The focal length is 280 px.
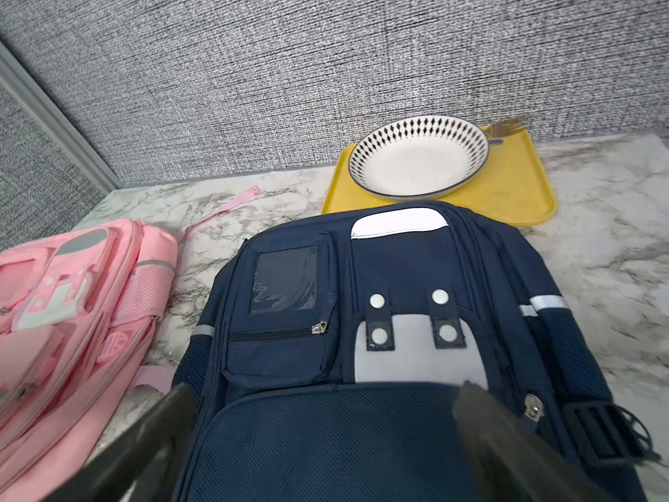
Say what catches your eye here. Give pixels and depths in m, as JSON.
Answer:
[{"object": "yellow tray", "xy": [513, 191], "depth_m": 0.381}]

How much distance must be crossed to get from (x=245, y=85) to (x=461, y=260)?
19.02 inches

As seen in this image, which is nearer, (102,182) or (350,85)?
(350,85)

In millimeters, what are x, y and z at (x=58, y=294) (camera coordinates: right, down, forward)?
(-411, 61, 409)

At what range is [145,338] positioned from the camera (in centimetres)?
36.2

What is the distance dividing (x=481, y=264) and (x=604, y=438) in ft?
0.459

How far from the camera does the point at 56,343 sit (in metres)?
0.355

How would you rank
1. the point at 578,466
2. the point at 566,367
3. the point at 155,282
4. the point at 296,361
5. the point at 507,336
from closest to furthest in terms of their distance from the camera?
the point at 578,466 < the point at 566,367 < the point at 507,336 < the point at 296,361 < the point at 155,282

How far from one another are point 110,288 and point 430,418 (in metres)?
0.443

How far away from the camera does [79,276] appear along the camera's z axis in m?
0.418

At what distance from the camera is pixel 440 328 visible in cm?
25.2

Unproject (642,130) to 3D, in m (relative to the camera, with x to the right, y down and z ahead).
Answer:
(0.438, -0.159, 0.407)

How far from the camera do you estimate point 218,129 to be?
1.969 ft

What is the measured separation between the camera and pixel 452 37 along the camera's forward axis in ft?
1.304

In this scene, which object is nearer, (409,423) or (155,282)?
(409,423)

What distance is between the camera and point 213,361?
0.956 ft

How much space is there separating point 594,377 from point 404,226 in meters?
0.196

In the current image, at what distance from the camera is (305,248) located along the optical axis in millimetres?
344
